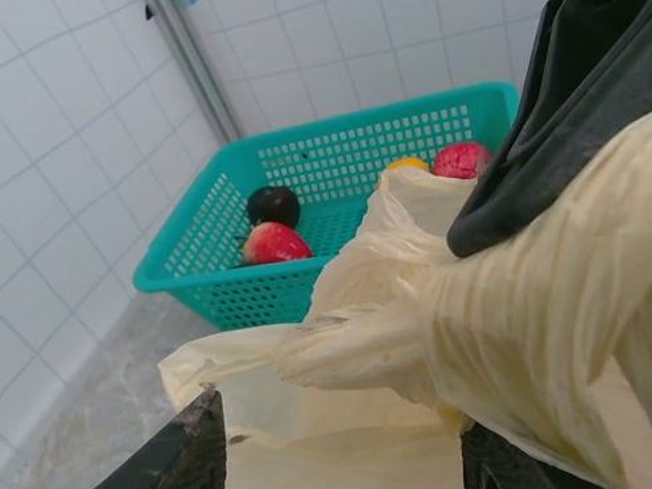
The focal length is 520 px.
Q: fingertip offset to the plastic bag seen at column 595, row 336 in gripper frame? 2.4 cm right; 4.2 cm up; 3.0 cm back
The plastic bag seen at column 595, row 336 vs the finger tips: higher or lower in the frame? higher
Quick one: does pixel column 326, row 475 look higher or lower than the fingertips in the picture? lower
